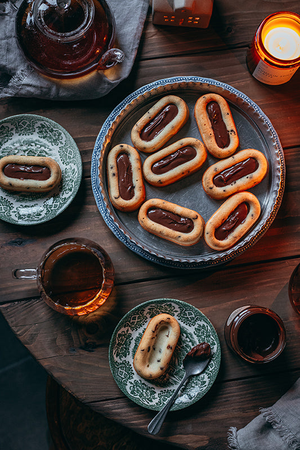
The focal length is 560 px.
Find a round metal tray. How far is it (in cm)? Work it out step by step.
Position in the image: (191, 184)
Edges: (125, 243), (250, 100)
Apparent size = sqrt((250 - 125)^2 + (243 - 100)^2) = 190 px
Real size: about 25.9 cm
Depth = focal length * real size / apparent size = 560 * 25.9 / 190 = 76.3 cm
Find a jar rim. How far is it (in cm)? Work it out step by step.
Position in the image: (240, 321)
Edges: (238, 313), (278, 355)
Apparent size = sqrt((278 - 238)^2 + (355 - 313)^2) = 58 px
Real size: about 7.4 cm
Depth = focal length * real size / apparent size = 560 * 7.4 / 58 = 71.4 cm
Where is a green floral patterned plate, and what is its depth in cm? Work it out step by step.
Position in the image: (175, 369)
Edges: (134, 401), (193, 306)
Apparent size = sqrt((193 - 134)^2 + (401 - 306)^2) = 112 px
Real size: about 14.8 cm
Depth = focal length * real size / apparent size = 560 * 14.8 / 112 = 74.0 cm
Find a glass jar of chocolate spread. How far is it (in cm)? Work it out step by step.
Position in the image: (255, 333)
Edges: (228, 318), (282, 349)
Apparent size = sqrt((282 - 228)^2 + (349 - 318)^2) = 62 px
Real size: about 8.2 cm
Depth = focal length * real size / apparent size = 560 * 8.2 / 62 = 74.1 cm
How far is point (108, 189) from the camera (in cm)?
75.8
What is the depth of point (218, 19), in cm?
78.6
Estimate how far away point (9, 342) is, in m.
0.997
